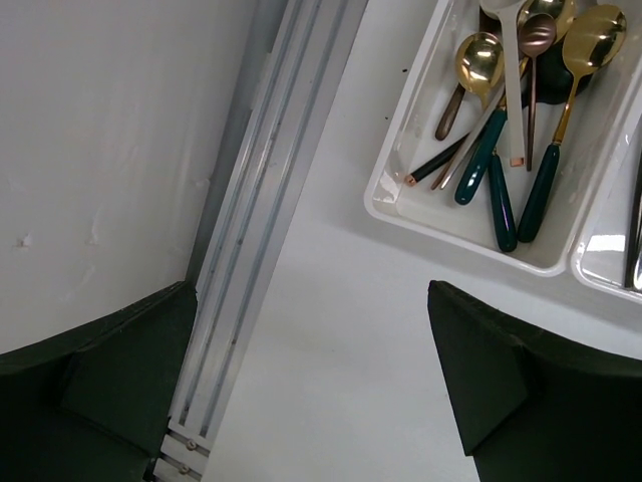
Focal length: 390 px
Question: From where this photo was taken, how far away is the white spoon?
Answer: 323 mm

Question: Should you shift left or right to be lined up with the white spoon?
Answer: right

